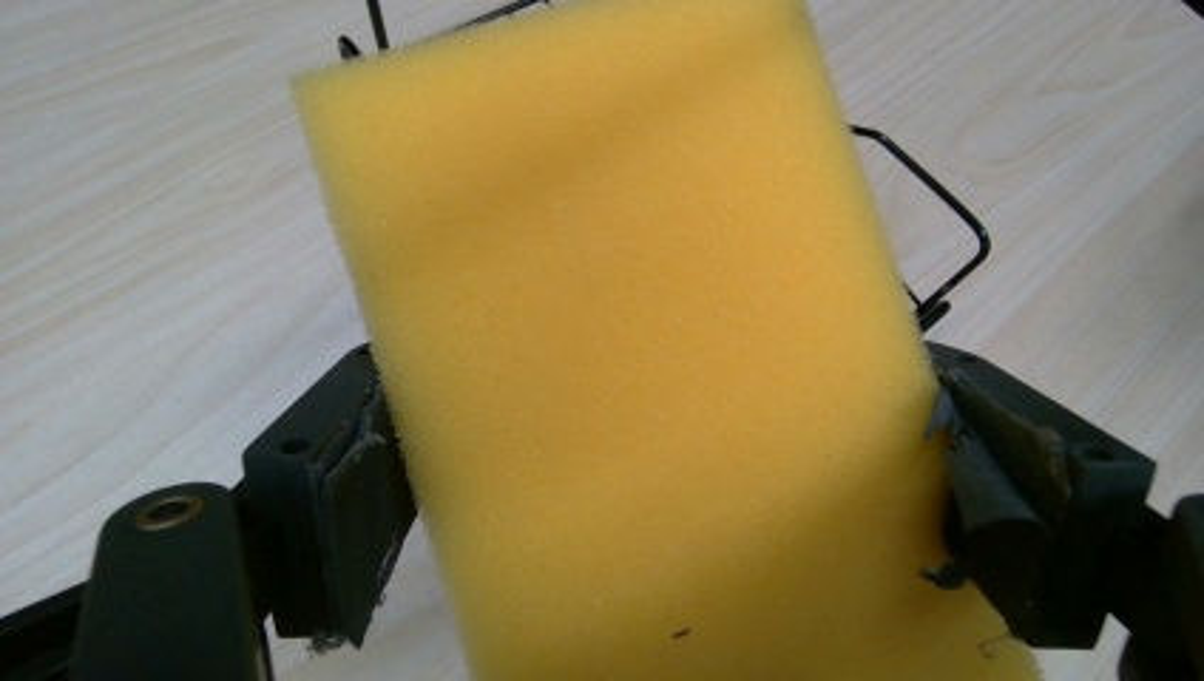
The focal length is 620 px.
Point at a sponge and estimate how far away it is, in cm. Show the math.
Position in the image: (634, 299)
Edges: (410, 455), (904, 302)
Apparent span = sqrt((904 - 410)^2 + (455 - 302)^2) = 517 px
True span ≈ 6.7 cm
Distance from the camera = focal length * true span / apparent span = 620 * 6.7 / 517 = 8.0 cm
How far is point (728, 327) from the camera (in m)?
0.077
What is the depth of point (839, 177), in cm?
8.2
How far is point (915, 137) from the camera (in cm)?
29.8
